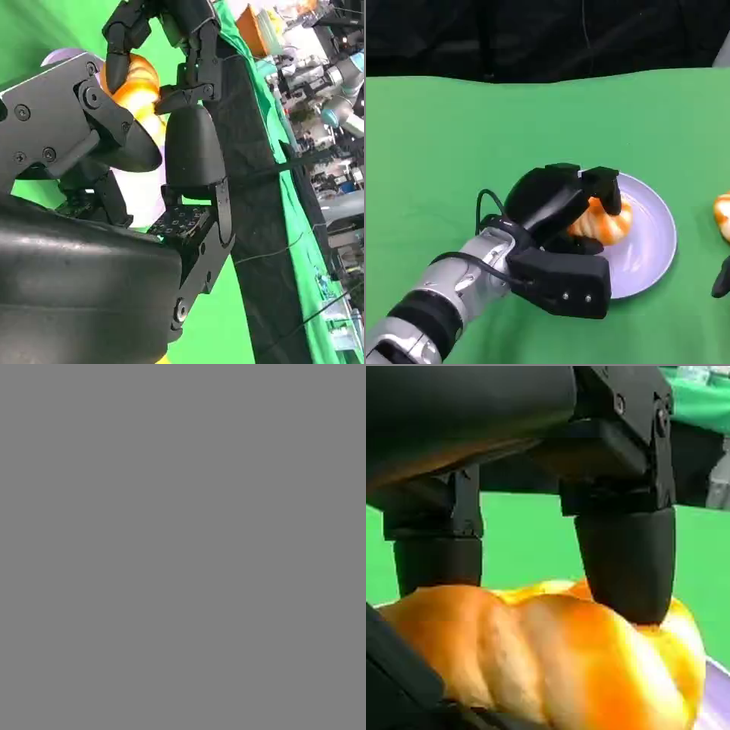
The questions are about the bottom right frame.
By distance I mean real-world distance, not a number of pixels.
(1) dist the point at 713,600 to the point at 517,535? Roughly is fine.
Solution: 145 mm
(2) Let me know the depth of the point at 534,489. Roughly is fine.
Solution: 842 mm
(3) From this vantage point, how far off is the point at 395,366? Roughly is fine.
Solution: 66 mm
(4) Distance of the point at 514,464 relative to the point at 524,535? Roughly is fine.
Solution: 426 mm
